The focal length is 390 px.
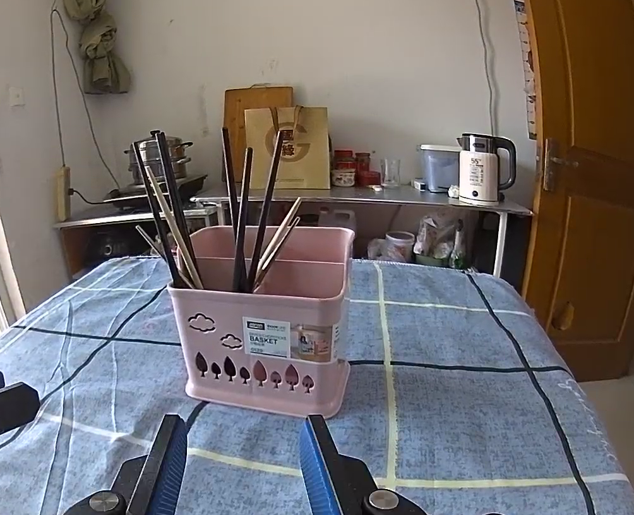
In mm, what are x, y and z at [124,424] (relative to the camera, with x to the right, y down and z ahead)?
(-164, 141, 281)

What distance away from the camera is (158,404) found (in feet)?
1.011

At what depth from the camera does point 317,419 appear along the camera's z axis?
0.111 metres

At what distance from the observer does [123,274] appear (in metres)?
0.644

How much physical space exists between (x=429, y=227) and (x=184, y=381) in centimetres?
136.2

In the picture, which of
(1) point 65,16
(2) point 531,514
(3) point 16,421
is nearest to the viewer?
(3) point 16,421

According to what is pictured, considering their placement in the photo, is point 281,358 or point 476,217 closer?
point 281,358

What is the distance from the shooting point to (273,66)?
1592 mm

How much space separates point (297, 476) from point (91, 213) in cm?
152.2

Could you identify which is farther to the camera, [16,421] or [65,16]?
[65,16]

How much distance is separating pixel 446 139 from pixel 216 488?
5.466 feet

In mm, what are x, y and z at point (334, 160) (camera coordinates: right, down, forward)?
(83, -412, 1619)

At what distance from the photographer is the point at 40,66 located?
118.7 cm

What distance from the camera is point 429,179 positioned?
1.485 m

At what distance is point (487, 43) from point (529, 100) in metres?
0.308

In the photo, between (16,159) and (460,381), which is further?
(16,159)

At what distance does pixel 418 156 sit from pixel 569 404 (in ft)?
4.805

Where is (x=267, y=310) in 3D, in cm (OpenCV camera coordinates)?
(-3.7, 4.0, 28.9)

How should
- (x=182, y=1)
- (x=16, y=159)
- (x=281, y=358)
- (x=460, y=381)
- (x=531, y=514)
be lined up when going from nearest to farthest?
(x=531, y=514)
(x=281, y=358)
(x=460, y=381)
(x=16, y=159)
(x=182, y=1)

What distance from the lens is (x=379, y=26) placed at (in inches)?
58.64

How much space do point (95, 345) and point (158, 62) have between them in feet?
5.466

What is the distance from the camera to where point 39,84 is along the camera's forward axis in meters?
1.199

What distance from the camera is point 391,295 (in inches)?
21.71
